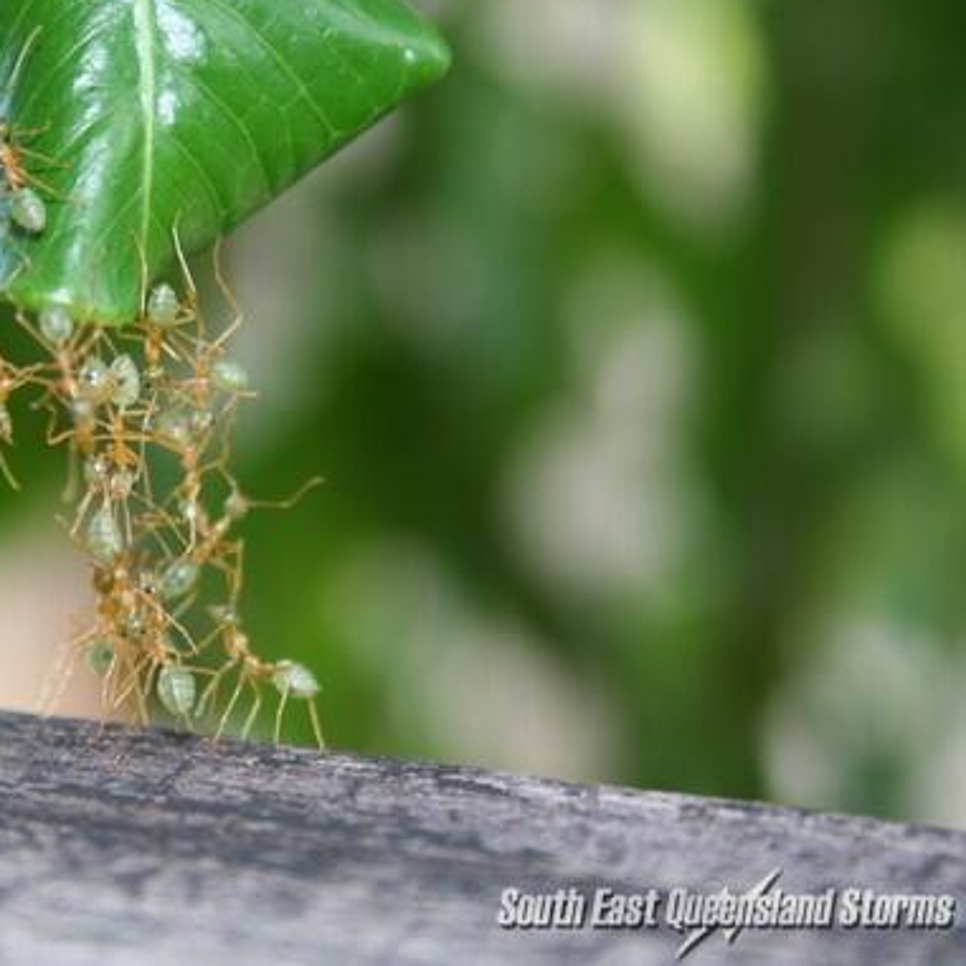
<question>What is the depth value of the ant chain?
A. 106 millimetres
B. 160 millimetres
C. 241 millimetres</question>
<answer>C</answer>
<question>How far is the surface at (133,79) from me, looking through this camera?
A. 415 millimetres
B. 206 millimetres
C. 102 millimetres
D. 836 millimetres</question>
<answer>B</answer>
<question>need distance the ant chain at pixel (145,505) to the surface at (64,277)
A. 29 millimetres
B. 42 millimetres
C. 61 millimetres</question>
<answer>B</answer>
<question>If I'm looking through this camera, how far away is the surface at (64,277)?
A. 201 millimetres
B. 128 millimetres</question>
<answer>A</answer>
